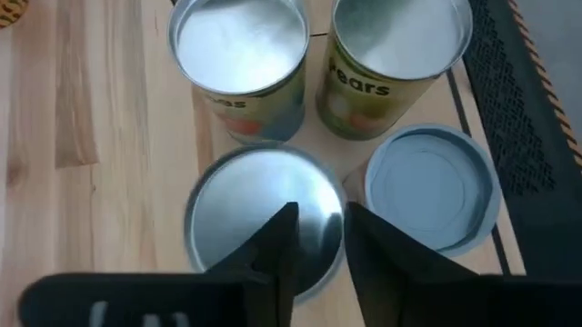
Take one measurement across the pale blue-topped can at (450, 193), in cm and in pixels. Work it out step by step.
Actual span: about 6.4 cm
Edges: (378, 147), (494, 221)
Apparent span = sqrt((494 - 378)^2 + (221 - 147)^2) = 138 px
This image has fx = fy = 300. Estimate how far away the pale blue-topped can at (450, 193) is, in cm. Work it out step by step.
Distance from the camera = focal length * actual span / apparent span = 300 * 6.4 / 138 = 13.9 cm
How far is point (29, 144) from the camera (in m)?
0.276
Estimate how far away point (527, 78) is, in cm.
57.7
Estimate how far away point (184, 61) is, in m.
0.140
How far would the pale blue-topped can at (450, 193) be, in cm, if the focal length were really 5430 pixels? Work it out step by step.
Distance from the camera = focal length * actual span / apparent span = 5430 * 6.4 / 138 = 251.8 cm
